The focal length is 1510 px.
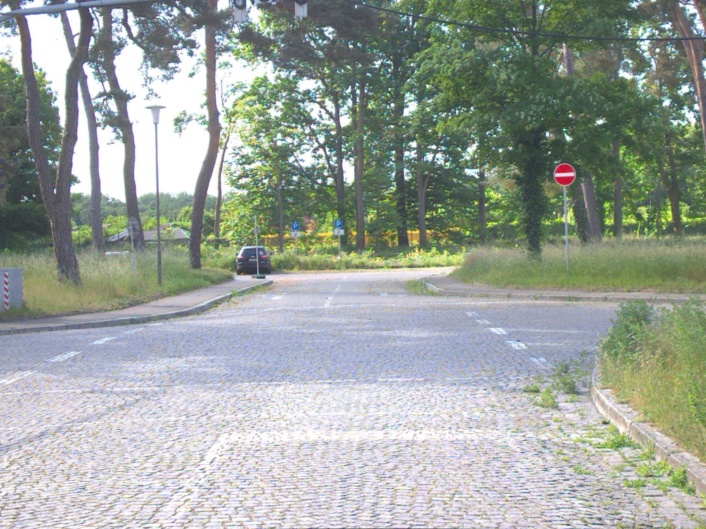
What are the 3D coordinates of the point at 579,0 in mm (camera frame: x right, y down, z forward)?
(6782, -7848, 45119)

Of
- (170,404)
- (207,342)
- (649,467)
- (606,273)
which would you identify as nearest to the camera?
(649,467)

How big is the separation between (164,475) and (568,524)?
2959 millimetres

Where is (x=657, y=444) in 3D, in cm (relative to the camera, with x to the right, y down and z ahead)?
(215, 126, 1064)

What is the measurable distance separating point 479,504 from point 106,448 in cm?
370

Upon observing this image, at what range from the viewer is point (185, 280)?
46.2 meters

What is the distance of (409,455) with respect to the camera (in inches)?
419

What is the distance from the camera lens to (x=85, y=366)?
62.6ft

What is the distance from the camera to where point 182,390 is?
51.4 feet

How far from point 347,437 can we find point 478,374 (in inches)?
202

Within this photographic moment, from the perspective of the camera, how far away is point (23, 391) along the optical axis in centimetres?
1636

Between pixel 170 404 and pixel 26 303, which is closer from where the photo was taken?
pixel 170 404

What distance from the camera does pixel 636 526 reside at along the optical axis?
826 cm

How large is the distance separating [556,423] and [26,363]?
925 cm

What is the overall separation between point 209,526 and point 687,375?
5462 mm

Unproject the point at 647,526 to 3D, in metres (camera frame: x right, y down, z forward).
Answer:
(1.61, 1.42, 8.23)

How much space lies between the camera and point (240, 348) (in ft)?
70.1

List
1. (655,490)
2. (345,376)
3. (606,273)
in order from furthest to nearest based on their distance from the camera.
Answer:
(606,273), (345,376), (655,490)

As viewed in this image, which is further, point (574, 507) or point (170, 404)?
point (170, 404)

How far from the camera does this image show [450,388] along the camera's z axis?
594 inches

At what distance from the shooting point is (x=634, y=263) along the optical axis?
38756 millimetres

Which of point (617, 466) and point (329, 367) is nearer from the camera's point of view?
point (617, 466)

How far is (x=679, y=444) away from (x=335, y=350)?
10087 millimetres
